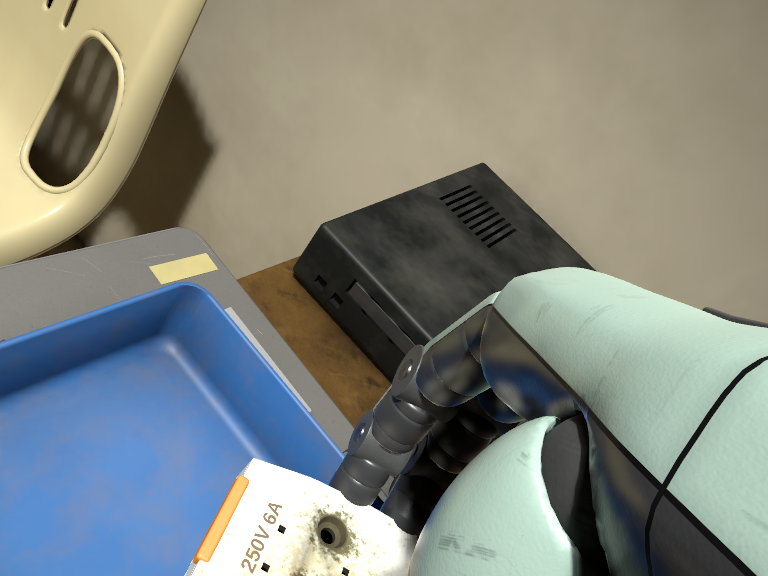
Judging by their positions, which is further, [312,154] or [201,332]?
[312,154]

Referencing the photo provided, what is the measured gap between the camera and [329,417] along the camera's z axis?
354mm

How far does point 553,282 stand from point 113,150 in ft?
2.33

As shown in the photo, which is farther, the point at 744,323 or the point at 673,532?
the point at 744,323

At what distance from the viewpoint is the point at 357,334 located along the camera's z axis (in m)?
0.46

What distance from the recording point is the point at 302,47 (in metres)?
0.89

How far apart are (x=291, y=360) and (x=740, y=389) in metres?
0.31

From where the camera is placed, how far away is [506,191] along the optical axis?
626mm

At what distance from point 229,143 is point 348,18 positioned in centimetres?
28.9

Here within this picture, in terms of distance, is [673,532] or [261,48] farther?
[261,48]

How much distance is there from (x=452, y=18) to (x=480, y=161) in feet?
0.54

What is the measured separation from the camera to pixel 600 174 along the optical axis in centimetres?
71.1

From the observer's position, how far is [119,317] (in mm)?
281

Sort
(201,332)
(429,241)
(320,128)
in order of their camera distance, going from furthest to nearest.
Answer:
(320,128) > (429,241) > (201,332)

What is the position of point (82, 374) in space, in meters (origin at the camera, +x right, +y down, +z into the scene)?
(-0.133, 0.038, 0.291)

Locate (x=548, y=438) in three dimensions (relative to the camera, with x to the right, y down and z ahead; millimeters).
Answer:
(23, 21, 91)

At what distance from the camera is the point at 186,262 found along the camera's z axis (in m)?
0.37

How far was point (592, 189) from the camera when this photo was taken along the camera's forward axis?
0.72 meters

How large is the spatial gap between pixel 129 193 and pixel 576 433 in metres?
1.22

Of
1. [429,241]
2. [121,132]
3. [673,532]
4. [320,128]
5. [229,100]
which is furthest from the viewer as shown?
[229,100]

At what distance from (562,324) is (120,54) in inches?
27.72

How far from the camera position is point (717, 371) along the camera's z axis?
0.233 ft

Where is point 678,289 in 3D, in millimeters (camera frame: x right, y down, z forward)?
(311, 2, 699)
